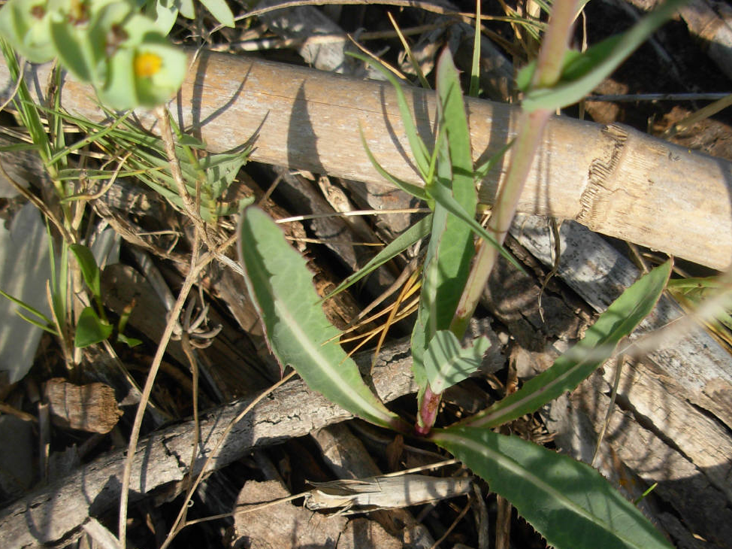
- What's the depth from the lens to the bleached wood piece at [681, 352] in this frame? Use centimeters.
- Around 16.1 cm
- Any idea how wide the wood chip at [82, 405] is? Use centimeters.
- Around 1.2 cm
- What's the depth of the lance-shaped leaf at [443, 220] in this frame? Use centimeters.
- Around 13.3 cm
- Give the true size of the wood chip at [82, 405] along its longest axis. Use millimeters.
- Around 20 mm
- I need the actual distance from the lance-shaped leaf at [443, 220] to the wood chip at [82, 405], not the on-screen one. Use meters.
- Around 0.103 m
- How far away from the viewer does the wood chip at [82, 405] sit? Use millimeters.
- Around 168 mm
